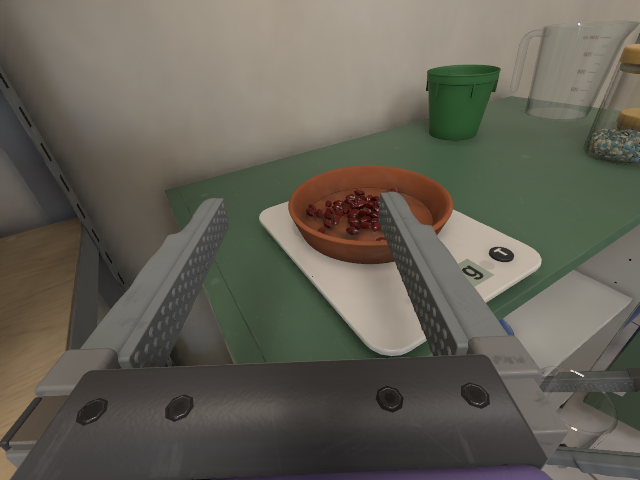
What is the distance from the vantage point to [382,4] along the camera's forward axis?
50.0 centimetres

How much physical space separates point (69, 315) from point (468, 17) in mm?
772

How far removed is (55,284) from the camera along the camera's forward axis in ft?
0.974

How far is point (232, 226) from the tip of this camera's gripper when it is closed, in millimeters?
209

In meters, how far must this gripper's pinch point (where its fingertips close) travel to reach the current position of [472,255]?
0.162

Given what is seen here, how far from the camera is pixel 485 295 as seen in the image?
21.9 cm

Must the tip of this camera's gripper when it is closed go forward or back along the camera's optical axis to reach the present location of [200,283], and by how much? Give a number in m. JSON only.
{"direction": "back", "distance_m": 0.042}

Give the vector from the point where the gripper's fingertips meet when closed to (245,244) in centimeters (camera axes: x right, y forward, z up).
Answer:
(-6.8, 15.7, -2.1)

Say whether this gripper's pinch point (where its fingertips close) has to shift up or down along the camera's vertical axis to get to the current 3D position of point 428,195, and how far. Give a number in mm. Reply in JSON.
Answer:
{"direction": "up", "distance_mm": 28}

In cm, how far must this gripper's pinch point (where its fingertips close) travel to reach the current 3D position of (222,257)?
16.9

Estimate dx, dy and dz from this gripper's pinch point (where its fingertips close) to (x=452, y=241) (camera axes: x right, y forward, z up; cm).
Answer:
(12.4, 10.5, -1.8)

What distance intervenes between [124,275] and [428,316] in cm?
52.5

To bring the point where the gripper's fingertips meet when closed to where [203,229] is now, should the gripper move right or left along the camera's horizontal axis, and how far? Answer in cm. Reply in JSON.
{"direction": "left", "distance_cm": 4.1}

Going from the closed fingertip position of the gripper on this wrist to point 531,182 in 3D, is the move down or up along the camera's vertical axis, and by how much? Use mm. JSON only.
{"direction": "up", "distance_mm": 55}

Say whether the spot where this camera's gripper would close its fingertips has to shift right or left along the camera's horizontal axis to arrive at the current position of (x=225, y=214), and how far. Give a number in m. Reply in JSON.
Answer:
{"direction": "left", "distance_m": 0.040}

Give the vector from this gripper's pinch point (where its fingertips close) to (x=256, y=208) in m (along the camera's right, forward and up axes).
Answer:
(-0.070, 0.219, 0.023)

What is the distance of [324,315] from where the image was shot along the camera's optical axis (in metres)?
0.238

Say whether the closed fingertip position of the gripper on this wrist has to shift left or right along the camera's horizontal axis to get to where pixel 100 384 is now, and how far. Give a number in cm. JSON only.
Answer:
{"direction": "left", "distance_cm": 3.3}

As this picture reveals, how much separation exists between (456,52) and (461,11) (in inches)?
2.61

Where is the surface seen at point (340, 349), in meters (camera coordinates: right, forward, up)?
(0.014, 0.213, -0.075)
